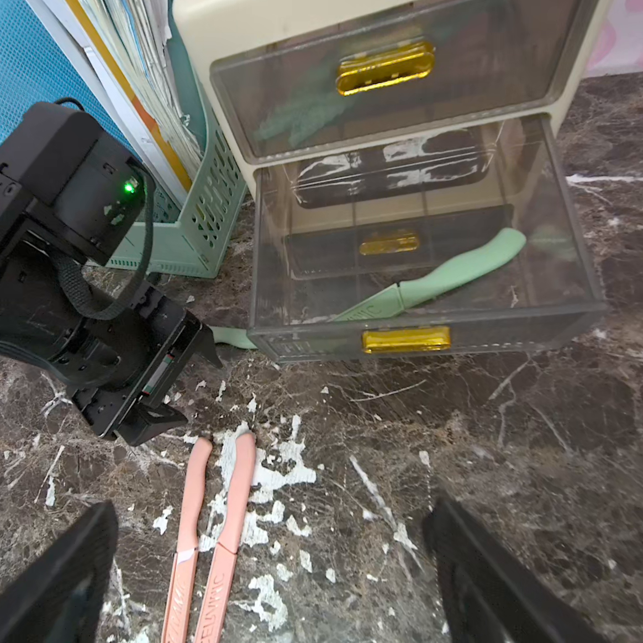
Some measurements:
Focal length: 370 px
In the gripper's forward direction, the gap from the tips to the drawer located at [464, 54] measures 0.167 m.
The drawer located at [464, 54] is positioned to the gripper's right.
